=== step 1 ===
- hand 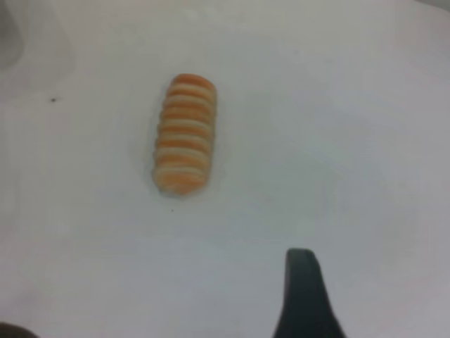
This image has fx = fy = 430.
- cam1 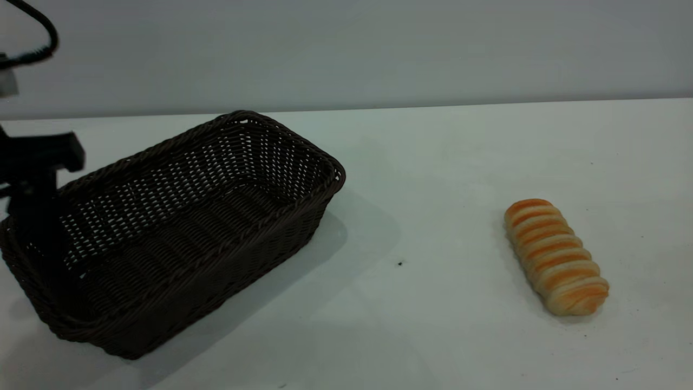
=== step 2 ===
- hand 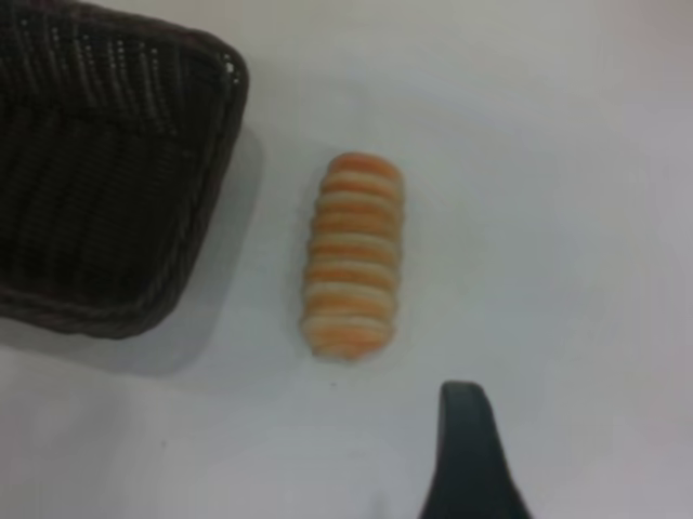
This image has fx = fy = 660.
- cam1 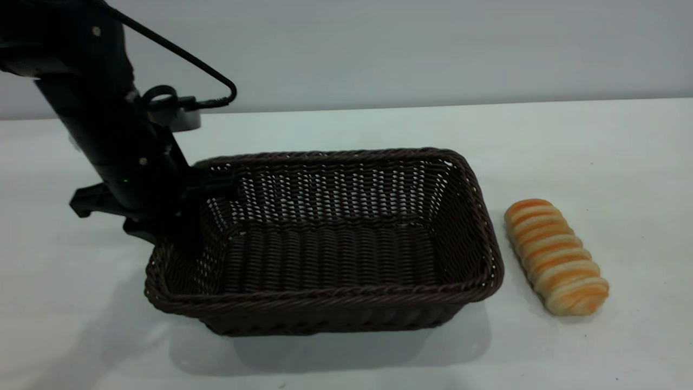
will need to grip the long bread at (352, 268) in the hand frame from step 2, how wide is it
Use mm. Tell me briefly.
Approximately 61 mm.
